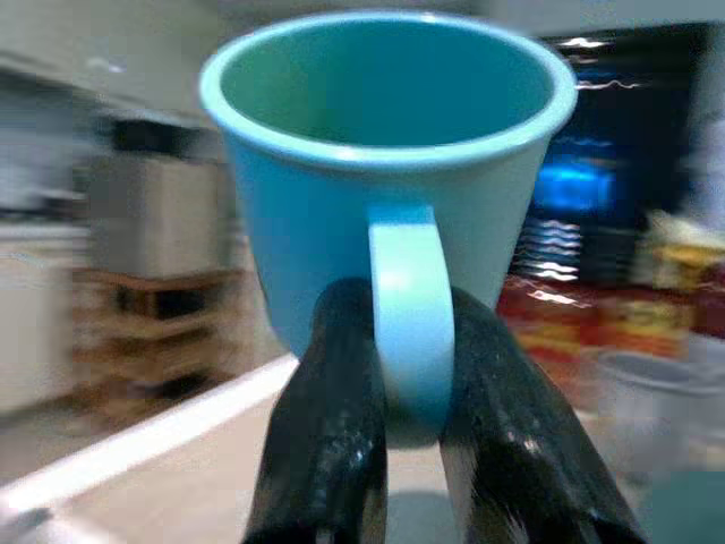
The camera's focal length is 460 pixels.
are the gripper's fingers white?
no, they're black
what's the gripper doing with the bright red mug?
the mug in the gripper is actually light blue-teal, not red, and it's being held by its handle.
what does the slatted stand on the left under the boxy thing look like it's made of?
wood, it seems
How far is the mug @ (x=385, y=170) from me, looking through this camera?
Estimated at 7.8 cm.
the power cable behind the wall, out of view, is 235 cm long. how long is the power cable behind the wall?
235 cm
